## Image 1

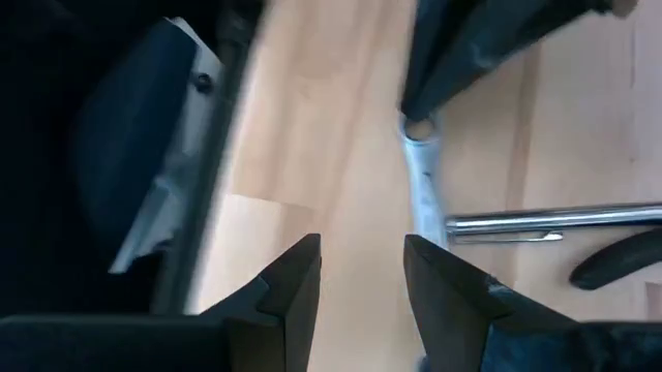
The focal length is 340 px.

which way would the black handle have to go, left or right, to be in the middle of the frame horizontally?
left
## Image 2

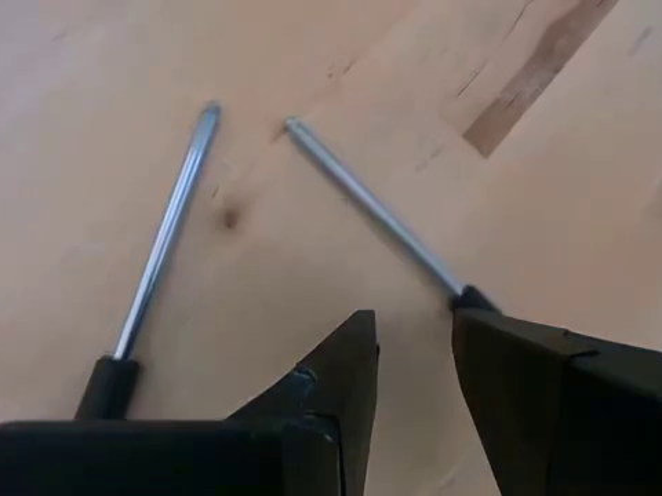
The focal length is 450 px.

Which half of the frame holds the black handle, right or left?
left
